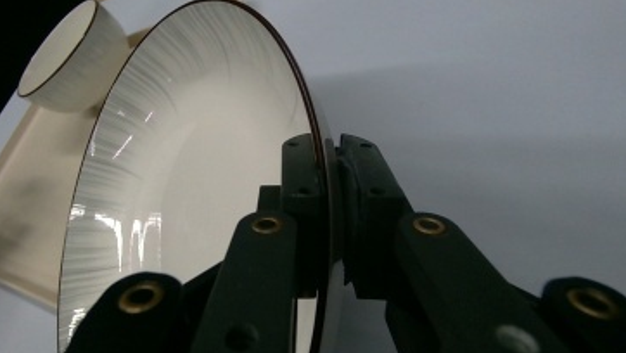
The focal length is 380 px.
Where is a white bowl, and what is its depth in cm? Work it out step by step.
Position in the image: (76, 63)
Edges: (49, 107), (106, 13)
Span in the image = sqrt((106 - 49)^2 + (107 - 13)^2) = 110 px
Physical span ≈ 10.0 cm
Depth = focal length * physical span / span in the image = 380 * 10.0 / 110 = 34.5 cm
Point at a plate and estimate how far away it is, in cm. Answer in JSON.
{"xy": [208, 102], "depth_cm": 19.2}
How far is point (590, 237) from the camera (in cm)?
12.5
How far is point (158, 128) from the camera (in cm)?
21.2
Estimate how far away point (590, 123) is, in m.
0.141
